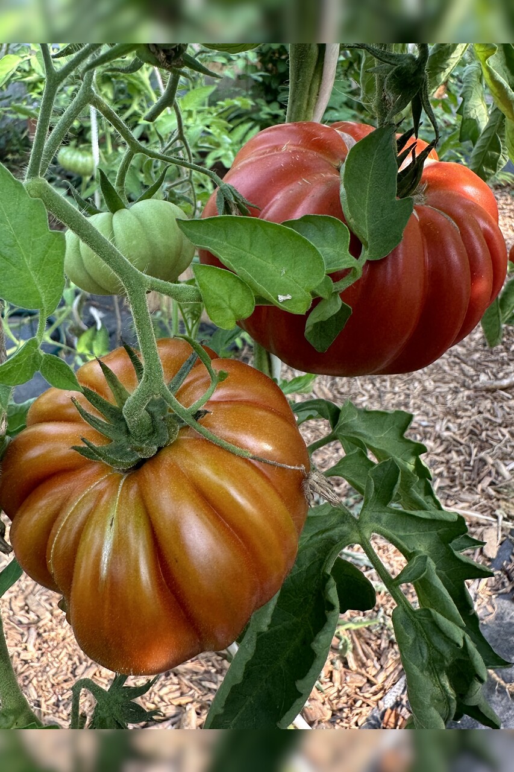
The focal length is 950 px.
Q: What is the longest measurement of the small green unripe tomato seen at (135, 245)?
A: Around 50 mm.
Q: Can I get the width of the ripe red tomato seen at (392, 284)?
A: Around 109 mm.
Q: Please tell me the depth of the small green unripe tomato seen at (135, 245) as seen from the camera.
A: Around 353 mm.
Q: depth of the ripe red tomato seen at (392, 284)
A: Around 341 mm.
